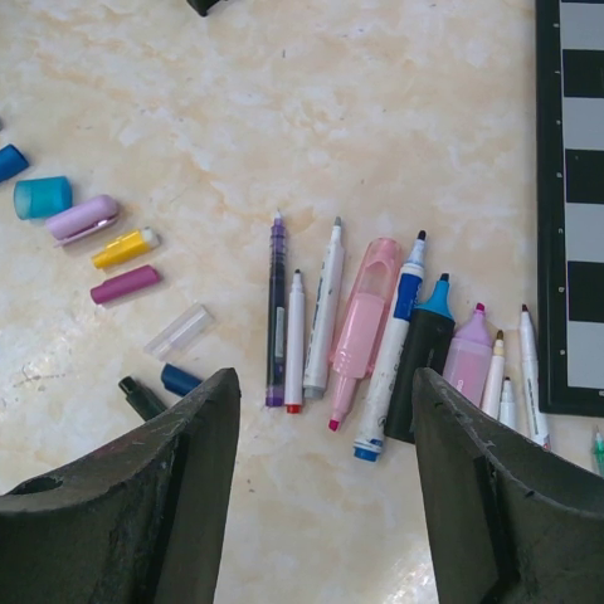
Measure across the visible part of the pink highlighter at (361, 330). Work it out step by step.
True size ~ 11.7 cm
Edge pixels: (331, 428), (389, 240)
Apparent size = sqrt((389 - 331)**2 + (428 - 240)**2) = 197 px
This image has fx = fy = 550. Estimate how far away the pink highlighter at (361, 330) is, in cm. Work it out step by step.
Distance = focal length * true size / apparent size = 550 * 11.7 / 197 = 32.7 cm
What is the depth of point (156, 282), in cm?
33.5
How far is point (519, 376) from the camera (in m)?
0.314
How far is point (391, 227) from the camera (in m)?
0.342
